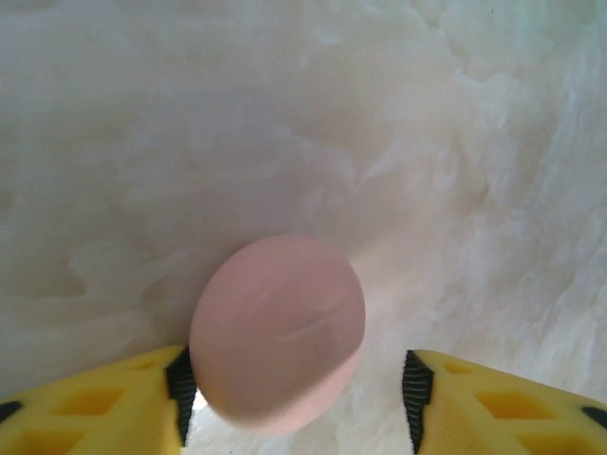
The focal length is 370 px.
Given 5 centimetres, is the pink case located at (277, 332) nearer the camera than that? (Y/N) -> N
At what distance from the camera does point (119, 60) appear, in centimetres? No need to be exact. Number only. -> 8
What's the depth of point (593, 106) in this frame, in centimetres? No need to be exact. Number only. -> 20
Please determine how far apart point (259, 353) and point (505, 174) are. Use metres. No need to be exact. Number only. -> 0.14
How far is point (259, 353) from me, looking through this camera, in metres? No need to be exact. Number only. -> 0.08
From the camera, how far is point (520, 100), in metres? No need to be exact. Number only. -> 0.16
